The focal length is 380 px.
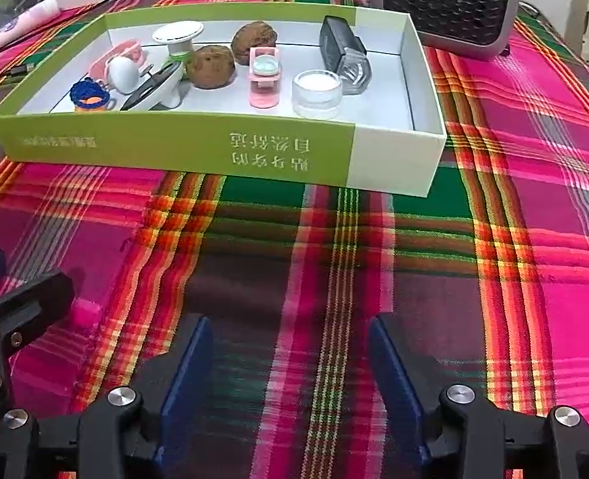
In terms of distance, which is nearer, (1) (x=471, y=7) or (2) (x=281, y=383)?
(2) (x=281, y=383)

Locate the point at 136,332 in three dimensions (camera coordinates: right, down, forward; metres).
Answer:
(-0.057, 0.034, 0.126)

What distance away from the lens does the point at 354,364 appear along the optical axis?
120 mm

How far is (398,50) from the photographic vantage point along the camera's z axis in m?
0.242

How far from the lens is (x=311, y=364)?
0.120 meters

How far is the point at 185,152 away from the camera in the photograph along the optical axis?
0.527 ft

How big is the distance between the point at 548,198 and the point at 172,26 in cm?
24.9

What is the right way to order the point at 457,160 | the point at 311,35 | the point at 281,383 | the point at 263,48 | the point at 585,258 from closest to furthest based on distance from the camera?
the point at 281,383 < the point at 585,258 < the point at 457,160 < the point at 263,48 < the point at 311,35

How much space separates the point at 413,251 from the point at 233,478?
0.348 ft

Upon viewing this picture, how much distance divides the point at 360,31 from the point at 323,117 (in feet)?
0.315

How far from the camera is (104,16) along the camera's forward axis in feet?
0.785

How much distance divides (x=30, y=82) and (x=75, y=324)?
0.553 feet

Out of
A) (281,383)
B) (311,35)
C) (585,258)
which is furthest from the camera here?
(311,35)

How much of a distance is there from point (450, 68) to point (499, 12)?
0.202 ft

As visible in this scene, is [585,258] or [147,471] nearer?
[147,471]

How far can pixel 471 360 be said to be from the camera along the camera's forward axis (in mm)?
119

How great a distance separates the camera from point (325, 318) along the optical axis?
130mm

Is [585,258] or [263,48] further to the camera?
[263,48]

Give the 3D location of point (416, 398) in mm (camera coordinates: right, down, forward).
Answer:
(26, 34, 73)

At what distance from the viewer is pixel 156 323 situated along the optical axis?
0.128 meters

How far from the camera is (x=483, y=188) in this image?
168 mm

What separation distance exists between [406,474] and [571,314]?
96 millimetres

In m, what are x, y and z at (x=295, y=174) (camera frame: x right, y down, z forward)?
(0.001, -0.028, 0.164)
